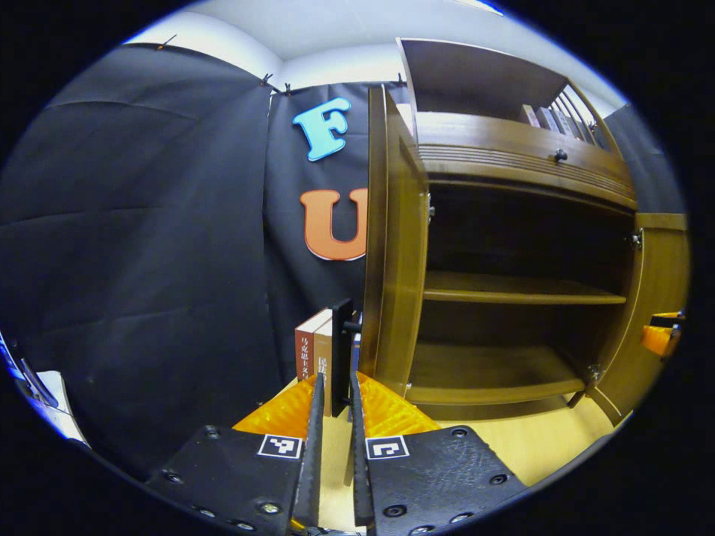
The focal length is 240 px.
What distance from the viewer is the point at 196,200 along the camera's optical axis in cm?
56.4

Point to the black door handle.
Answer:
[340, 353]

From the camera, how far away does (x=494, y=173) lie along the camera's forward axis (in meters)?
0.307

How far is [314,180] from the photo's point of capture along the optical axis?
801mm

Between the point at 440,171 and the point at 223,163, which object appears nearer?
the point at 440,171

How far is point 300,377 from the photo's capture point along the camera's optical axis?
1.519 feet

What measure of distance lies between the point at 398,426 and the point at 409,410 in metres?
0.014

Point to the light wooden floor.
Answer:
[541, 447]

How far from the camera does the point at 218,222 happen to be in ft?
2.112

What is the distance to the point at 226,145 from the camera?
603mm

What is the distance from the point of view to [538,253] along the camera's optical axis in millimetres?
544

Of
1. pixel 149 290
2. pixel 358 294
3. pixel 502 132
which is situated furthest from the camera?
pixel 358 294

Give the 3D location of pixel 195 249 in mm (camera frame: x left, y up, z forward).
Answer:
(478, 66, 587)

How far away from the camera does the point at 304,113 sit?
0.763m

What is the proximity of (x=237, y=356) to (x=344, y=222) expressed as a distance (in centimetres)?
67.4

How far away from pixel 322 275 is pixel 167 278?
0.526 metres

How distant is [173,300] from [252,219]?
1.336ft

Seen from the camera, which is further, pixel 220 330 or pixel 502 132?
pixel 220 330

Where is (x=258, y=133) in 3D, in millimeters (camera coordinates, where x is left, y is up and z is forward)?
(359, 572, 700)
